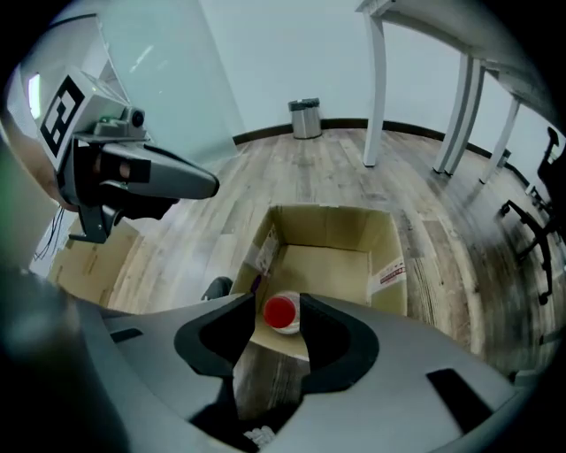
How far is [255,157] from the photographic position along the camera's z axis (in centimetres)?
90.2

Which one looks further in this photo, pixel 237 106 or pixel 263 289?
pixel 237 106

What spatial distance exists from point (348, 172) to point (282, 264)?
533 mm

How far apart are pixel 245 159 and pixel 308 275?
92.8 cm

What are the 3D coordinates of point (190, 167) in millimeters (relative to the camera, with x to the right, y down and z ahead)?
(-80, -53, 98)

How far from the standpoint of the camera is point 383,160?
60.3 centimetres

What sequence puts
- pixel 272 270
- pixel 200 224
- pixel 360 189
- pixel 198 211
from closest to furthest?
pixel 272 270
pixel 360 189
pixel 200 224
pixel 198 211

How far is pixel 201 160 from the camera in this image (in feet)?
3.670

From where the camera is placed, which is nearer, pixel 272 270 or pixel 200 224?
pixel 272 270

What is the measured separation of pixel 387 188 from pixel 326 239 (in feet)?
1.351

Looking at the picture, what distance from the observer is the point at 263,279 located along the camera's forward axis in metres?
0.329

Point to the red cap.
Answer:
(280, 312)

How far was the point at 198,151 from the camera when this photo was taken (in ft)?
3.413

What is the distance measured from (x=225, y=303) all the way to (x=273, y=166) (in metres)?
0.795

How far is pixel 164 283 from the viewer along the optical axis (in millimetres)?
434

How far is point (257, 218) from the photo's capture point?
531mm

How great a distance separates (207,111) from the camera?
0.759 m

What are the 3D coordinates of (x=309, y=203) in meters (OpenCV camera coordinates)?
(0.111, -0.098, 0.521)
